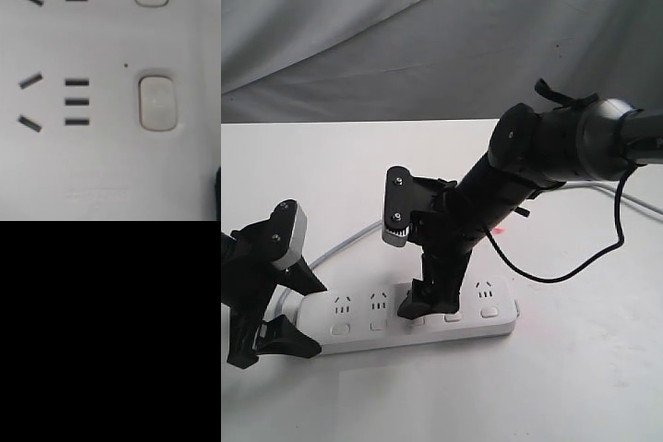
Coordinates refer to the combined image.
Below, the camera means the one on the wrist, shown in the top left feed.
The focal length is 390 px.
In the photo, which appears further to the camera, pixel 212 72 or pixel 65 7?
pixel 212 72

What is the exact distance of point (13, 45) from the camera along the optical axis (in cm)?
10.9

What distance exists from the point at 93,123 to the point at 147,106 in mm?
16

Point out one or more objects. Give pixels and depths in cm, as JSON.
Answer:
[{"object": "power strip", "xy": [94, 207], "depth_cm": 10.1}]

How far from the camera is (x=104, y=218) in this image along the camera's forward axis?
0.100 m

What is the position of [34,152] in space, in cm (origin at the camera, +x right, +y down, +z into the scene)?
(-2.0, 1.1, 10.3)

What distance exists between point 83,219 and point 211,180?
0.037 m

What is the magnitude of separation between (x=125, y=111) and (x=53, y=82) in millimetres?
22

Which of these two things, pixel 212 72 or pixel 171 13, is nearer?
pixel 171 13

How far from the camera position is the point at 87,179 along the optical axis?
0.335 ft

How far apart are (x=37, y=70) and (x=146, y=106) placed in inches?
1.27

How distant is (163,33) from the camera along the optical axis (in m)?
0.115

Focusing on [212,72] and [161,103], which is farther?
[212,72]

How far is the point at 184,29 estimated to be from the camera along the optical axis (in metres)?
0.116

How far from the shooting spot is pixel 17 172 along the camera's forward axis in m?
0.101

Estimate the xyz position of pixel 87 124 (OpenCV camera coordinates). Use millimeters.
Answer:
(-6, 4, 106)

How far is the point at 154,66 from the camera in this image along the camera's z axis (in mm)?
112

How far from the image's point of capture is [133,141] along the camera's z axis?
10.6 centimetres
